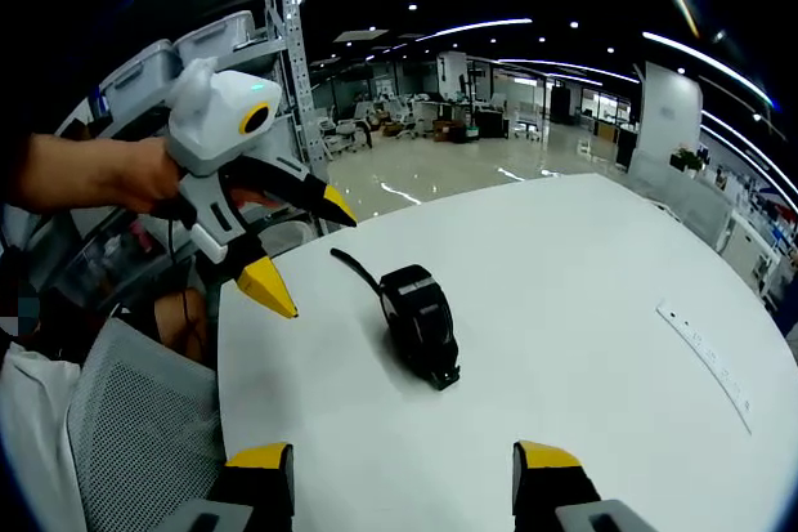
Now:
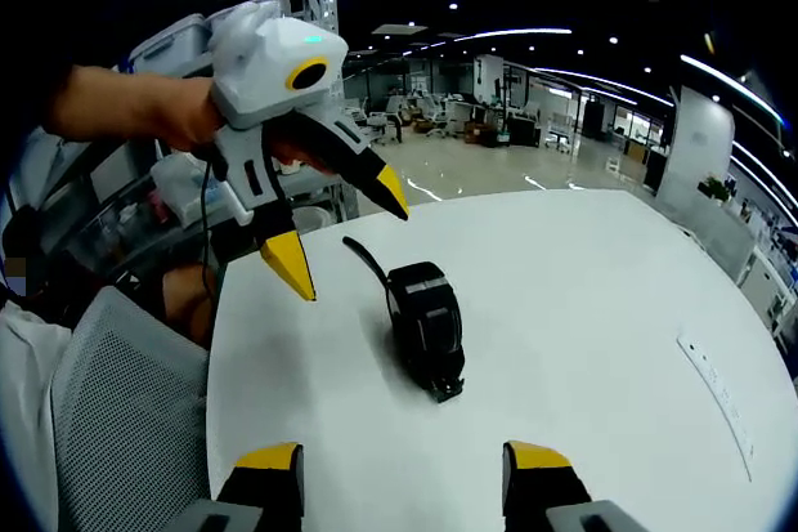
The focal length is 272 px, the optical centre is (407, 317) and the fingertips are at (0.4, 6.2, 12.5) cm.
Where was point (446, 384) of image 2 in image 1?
[444, 372]
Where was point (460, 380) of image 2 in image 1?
[456, 368]
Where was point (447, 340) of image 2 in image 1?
[441, 332]
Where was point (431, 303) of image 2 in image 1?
[423, 301]
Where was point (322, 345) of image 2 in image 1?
[322, 352]
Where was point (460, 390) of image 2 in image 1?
[457, 377]
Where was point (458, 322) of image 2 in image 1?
[449, 315]
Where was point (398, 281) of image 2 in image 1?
[391, 285]
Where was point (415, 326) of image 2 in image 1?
[411, 323]
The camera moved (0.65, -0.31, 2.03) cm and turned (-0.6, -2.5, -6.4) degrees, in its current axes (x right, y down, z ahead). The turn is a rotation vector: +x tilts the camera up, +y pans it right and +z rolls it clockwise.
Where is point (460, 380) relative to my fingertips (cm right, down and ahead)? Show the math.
In image 1: (456, 368)
Lens distortion: small
Corrected for the turn = (456, 368) rotated by (0.6, 2.5, 6.4) degrees = (462, 371)
Shift in y = 371 - 380 = -9 px, too small to triangulate
Depth ≈ 21.7 cm
Right of the camera ≈ 4.4 cm
Down from the camera ≈ 5.2 cm
From the fingertips = (right, down, depth) - fingertips = (4.4, 5.2, 21.7) - (0.4, 6.2, 12.5) = (4.0, -1.0, 9.2) cm
Is that point where the fingertips would close? no
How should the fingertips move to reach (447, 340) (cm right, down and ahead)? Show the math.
In image 1: (441, 332)
Lens distortion: small
Corrected for the turn = (441, 332) rotated by (0.6, 2.5, 6.4) degrees = (451, 334)
Shift in y = 334 - 340 = -6 px, too small to triangulate
Depth ≈ 19.8 cm
Right of the camera = (x - centre x) · depth / focal length = (447 - 407) · 19.8 / 272 = 2.9 cm
Down from the camera = (y - centre y) · depth / focal length = (340 - 317) · 19.8 / 272 = 1.7 cm
From the fingertips = (right, down, depth) - fingertips = (2.9, 1.7, 19.8) - (0.4, 6.2, 12.5) = (2.5, -4.5, 7.3) cm
Is that point where the fingertips would close? no
